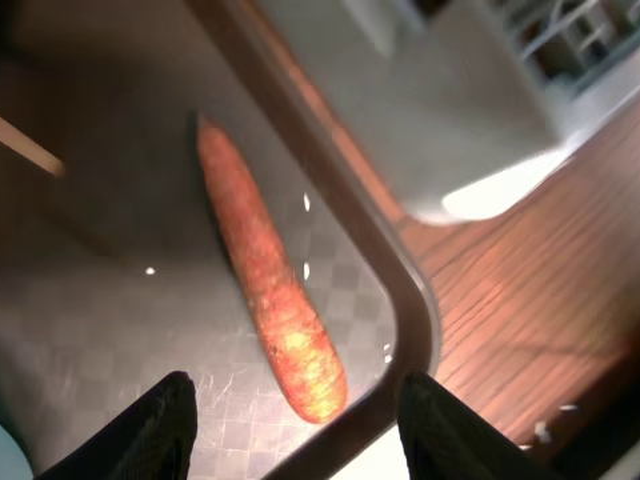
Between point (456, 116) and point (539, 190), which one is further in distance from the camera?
point (539, 190)

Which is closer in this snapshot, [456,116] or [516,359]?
[456,116]

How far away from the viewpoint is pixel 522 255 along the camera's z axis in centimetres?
22.0

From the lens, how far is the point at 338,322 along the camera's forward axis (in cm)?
19.5

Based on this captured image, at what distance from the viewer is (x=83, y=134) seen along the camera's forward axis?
17.0 centimetres

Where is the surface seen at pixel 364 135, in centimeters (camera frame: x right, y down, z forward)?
(1.9, -4.4, 18.6)

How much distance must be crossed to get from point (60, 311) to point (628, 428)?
10.40 inches

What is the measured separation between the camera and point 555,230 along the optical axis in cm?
22.4

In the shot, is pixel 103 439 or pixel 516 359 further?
pixel 516 359

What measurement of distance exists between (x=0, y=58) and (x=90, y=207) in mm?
68

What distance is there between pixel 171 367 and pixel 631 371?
233 mm

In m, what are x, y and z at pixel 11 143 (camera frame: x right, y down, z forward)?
(-0.081, -0.025, 0.108)

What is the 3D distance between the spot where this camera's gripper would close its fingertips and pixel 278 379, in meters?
0.080

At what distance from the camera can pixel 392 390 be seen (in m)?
0.197

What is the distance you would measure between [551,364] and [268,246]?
160mm

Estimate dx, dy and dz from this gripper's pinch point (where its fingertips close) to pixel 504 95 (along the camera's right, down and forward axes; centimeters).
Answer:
(5.4, -7.1, 1.9)

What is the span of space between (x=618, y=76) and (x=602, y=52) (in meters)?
0.017

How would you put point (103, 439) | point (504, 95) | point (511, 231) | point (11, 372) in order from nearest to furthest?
point (103, 439), point (504, 95), point (11, 372), point (511, 231)

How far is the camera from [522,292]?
0.220m

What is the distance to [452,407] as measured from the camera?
0.075m

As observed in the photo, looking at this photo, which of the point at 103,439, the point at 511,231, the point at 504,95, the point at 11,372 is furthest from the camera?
the point at 511,231

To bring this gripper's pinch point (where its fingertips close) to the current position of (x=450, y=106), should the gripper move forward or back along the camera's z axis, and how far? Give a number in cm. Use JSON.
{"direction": "forward", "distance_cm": 3.8}

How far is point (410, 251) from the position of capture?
20.6cm

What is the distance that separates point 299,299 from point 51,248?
10.2cm

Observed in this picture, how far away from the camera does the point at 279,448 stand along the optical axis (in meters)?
0.190

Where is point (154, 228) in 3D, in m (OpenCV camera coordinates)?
(-0.069, -0.005, 0.176)

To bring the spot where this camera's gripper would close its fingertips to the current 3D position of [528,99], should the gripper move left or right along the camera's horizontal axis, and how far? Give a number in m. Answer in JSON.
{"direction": "right", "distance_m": 0.058}
